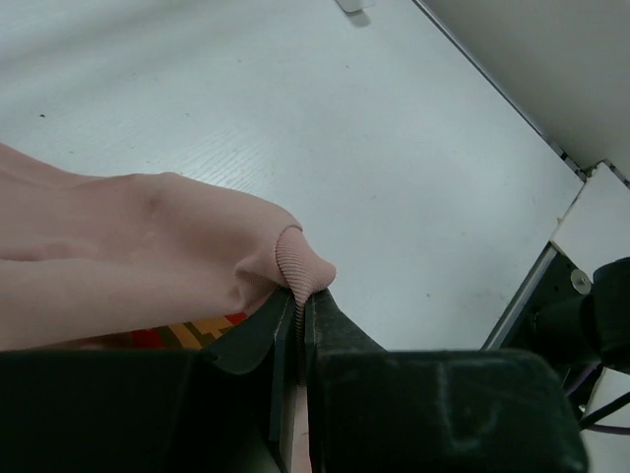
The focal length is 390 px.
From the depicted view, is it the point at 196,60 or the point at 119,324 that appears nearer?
the point at 119,324

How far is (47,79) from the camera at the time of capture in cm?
31.5

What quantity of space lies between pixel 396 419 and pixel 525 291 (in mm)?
441

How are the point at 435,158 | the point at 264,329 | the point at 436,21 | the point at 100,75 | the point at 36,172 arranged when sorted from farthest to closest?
the point at 436,21 > the point at 435,158 > the point at 100,75 > the point at 36,172 > the point at 264,329

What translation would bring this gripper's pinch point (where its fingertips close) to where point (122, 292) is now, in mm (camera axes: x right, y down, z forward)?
(-99, 11, 56)

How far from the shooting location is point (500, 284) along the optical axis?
407 millimetres

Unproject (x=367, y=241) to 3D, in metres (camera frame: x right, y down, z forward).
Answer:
(0.048, 0.000, 0.368)

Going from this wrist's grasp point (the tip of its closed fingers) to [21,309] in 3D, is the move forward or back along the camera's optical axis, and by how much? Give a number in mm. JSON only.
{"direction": "forward", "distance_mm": 55}

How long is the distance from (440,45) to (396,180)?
0.236 m

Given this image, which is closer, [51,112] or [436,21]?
[51,112]

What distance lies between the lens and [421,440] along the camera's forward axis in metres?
0.029

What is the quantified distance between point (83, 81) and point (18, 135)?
7.0 cm

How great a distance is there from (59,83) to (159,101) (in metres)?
0.078

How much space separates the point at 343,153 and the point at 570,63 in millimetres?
348

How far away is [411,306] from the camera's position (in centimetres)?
36.1

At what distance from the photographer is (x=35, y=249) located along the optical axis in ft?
0.772

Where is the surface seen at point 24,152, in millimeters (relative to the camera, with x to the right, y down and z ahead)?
(-224, -68, 291)

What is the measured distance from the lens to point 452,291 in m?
0.383

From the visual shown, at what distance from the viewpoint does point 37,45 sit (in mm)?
322

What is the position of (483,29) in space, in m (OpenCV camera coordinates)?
(0.235, -0.301, 0.538)

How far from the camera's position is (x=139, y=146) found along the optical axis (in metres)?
0.323

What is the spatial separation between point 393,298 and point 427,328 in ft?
0.143

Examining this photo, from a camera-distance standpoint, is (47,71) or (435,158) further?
(435,158)

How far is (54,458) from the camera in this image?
29mm

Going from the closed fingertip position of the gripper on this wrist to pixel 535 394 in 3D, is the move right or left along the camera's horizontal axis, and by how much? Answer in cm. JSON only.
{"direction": "right", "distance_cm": 2.4}

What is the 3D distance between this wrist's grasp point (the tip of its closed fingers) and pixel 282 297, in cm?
3.1

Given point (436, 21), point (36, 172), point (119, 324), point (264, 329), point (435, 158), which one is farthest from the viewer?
point (436, 21)
